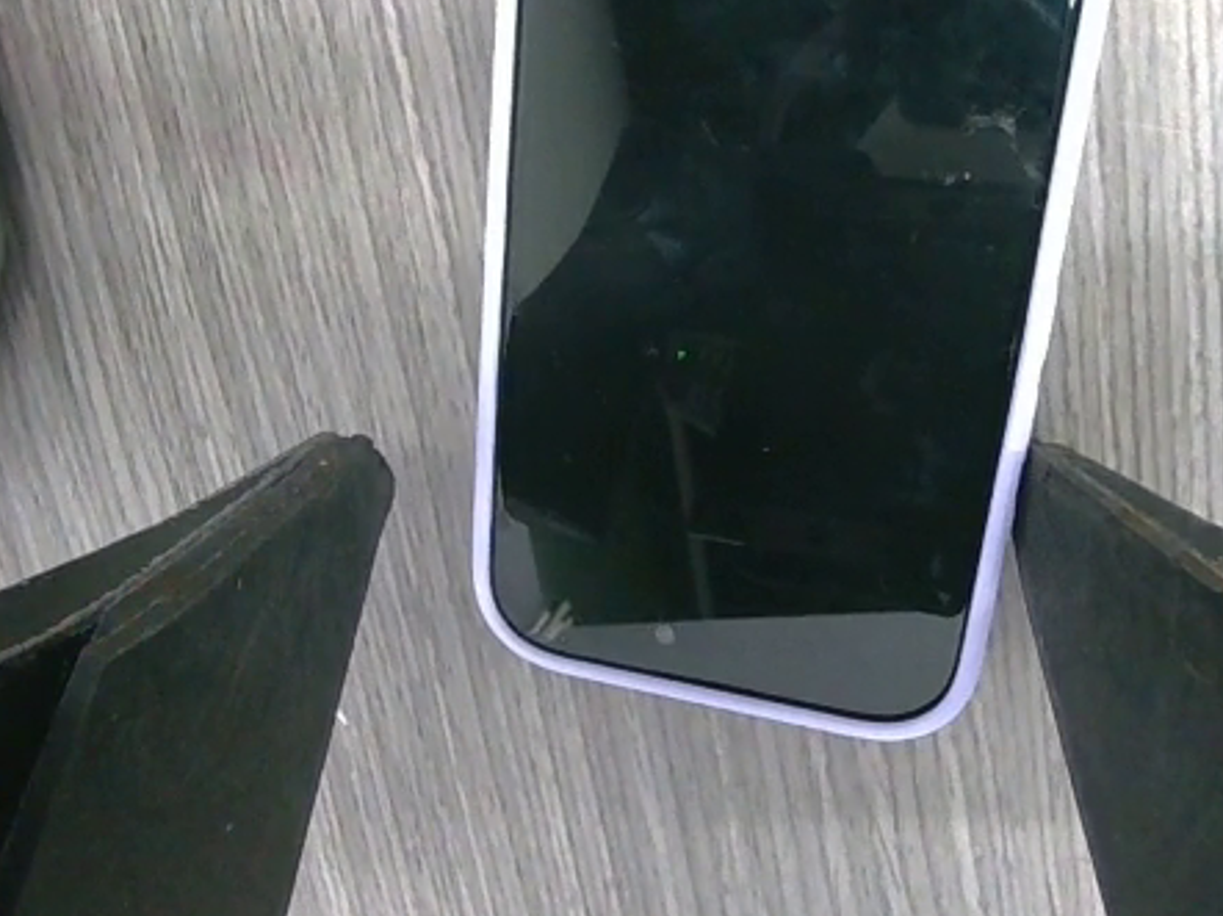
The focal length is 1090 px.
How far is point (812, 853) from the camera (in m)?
0.176
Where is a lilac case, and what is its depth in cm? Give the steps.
Position in the image: (803, 161)
Opposite edges: (492, 180), (1072, 203)
Apparent span = sqrt((1072 - 492)^2 + (203 - 180)^2) = 580 px
True span: about 7.6 cm
Distance from the camera = focal length * true span / apparent span = 1090 * 7.6 / 580 = 14.3 cm
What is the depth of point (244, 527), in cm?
10.8
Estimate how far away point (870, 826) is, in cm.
17.2
